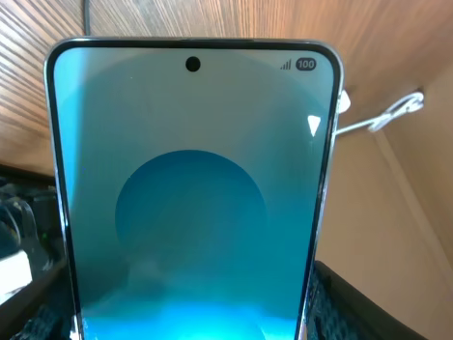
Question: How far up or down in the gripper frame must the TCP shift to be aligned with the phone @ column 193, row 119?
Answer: up 4.9 cm

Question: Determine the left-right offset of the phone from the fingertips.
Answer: right 0.1 cm

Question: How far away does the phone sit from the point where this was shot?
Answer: 7.5 cm

